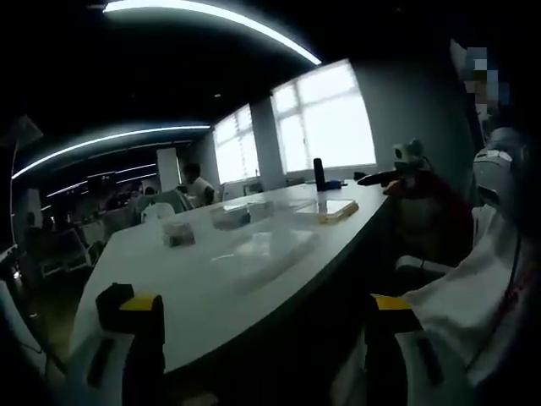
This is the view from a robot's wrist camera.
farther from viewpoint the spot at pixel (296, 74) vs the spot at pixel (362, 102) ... The spot at pixel (296, 74).
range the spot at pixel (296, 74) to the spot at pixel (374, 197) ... 299 centimeters.
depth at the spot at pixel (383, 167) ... 203 centimeters.
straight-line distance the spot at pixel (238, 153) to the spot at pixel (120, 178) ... 401 centimeters.
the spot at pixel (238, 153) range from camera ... 417 centimeters.
